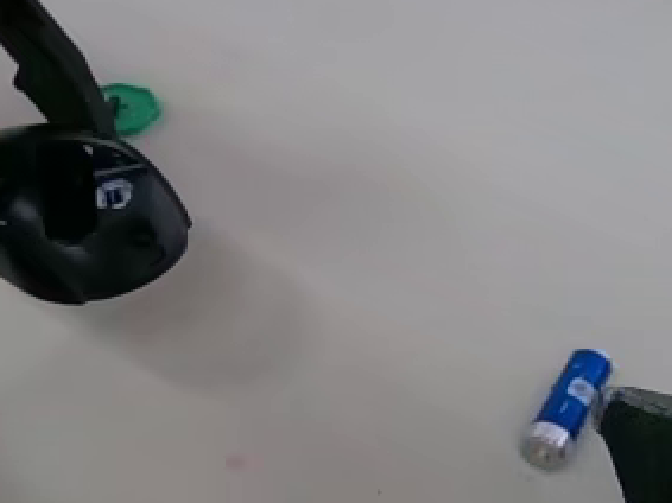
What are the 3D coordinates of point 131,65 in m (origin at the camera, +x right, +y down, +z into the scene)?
(-0.109, -0.098, 0.489)

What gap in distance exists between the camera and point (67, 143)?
0.913 ft

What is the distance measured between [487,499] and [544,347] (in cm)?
7.2

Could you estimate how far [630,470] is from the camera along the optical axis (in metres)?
0.100

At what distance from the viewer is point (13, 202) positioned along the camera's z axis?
0.887ft

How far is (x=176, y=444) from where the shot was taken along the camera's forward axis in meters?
0.280

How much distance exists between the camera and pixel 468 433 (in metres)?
0.293

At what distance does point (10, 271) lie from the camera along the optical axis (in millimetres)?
275

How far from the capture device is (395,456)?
283 mm

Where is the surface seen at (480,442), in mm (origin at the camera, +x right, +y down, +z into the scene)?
(44, 59, 290)

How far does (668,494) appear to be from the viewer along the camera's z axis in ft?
0.302

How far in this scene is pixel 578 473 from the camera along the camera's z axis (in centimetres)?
28.3

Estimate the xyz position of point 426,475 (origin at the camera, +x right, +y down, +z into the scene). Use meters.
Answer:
(0.026, 0.067, 0.278)
